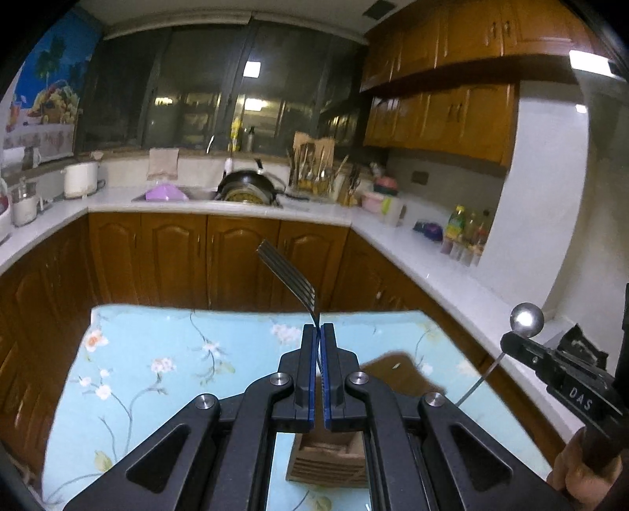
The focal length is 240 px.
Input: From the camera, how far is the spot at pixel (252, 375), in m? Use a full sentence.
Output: Seen from the camera, the spot at pixel (252, 375) lies at a depth of 0.341 metres.
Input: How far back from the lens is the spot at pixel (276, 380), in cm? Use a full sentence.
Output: Seen from the camera, the spot at pixel (276, 380) lies at a depth of 7.8 centimetres.
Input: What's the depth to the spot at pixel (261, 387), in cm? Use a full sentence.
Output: From where the picture was taken, the spot at pixel (261, 387) is about 7.3 centimetres away.
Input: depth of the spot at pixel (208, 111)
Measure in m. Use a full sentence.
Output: The camera is separated from the spot at pixel (208, 111) by 1.308 metres.
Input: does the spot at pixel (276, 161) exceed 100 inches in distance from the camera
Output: no
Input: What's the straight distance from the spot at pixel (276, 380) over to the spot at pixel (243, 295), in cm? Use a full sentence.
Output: Going straight from the spot at pixel (276, 380) to the spot at pixel (243, 295) covers 124.4 centimetres.
